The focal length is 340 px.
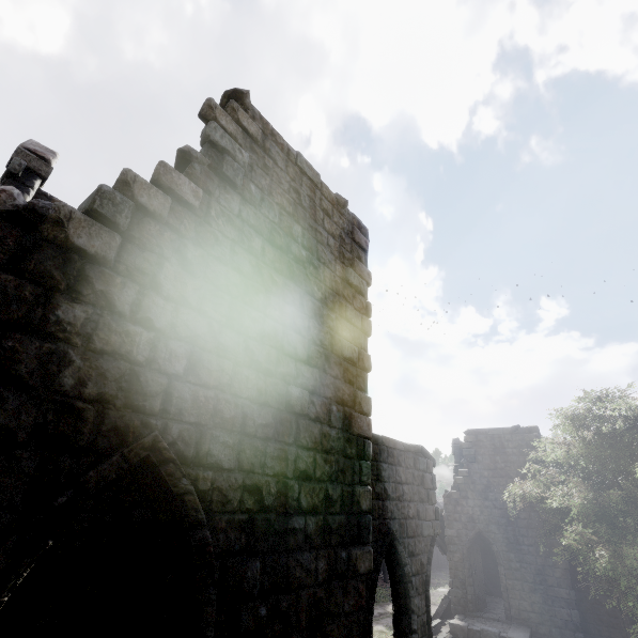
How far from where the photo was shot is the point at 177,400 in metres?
3.61

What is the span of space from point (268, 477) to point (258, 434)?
21.6 inches

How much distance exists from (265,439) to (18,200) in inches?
137

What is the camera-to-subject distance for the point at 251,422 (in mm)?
4288

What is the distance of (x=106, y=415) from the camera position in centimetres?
305

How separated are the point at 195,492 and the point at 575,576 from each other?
77.0 ft

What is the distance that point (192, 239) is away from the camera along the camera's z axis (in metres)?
4.27

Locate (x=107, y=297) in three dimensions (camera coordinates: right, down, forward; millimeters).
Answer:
(-2030, -203, 3310)

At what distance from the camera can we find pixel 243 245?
4.94m

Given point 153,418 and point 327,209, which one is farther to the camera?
point 327,209

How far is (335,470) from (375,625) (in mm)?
19090

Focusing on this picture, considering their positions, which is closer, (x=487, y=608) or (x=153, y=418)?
(x=153, y=418)

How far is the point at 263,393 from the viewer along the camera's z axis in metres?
4.56

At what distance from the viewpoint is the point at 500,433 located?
69.2 ft

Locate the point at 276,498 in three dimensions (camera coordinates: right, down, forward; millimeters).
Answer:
(-539, 2272, 4298)

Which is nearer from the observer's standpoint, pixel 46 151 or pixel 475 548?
pixel 46 151

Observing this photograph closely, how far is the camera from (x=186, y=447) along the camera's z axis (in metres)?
3.55

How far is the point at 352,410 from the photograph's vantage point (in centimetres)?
610

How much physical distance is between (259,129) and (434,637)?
22891 millimetres

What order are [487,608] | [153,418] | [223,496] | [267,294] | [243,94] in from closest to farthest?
1. [153,418]
2. [223,496]
3. [267,294]
4. [243,94]
5. [487,608]

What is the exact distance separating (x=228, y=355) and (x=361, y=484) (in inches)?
133

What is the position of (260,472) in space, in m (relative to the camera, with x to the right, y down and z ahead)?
(-0.72, 1.90, 4.20)

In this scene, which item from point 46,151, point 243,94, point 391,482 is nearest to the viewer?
point 243,94
